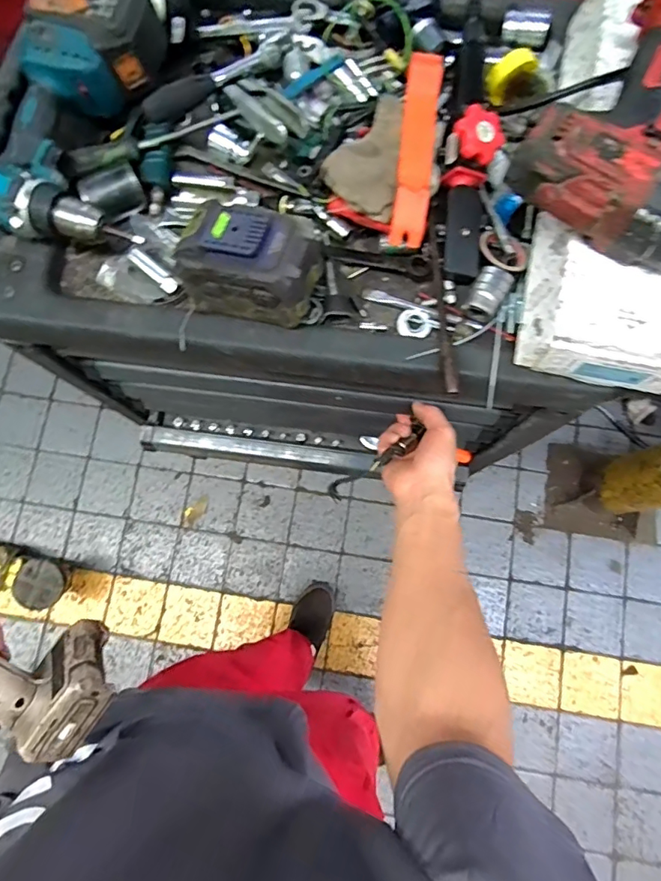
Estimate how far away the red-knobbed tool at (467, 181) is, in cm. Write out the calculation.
Opposite edges: (482, 105), (447, 278)
Actual size across the view: about 17.3 cm
Apparent size = sqrt((482 - 447)^2 + (278 - 105)^2) = 177 px
Focal length: about 510 px
Distance = focal length * actual size / apparent size = 510 * 17.3 / 177 = 49.8 cm
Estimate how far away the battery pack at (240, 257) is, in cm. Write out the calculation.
Opposite edges: (175, 249), (321, 277)
Actual size across the view: about 13.8 cm
Apparent size = sqrt((321 - 175)^2 + (277 - 249)^2) = 149 px
Distance = focal length * actual size / apparent size = 510 * 13.8 / 149 = 47.2 cm
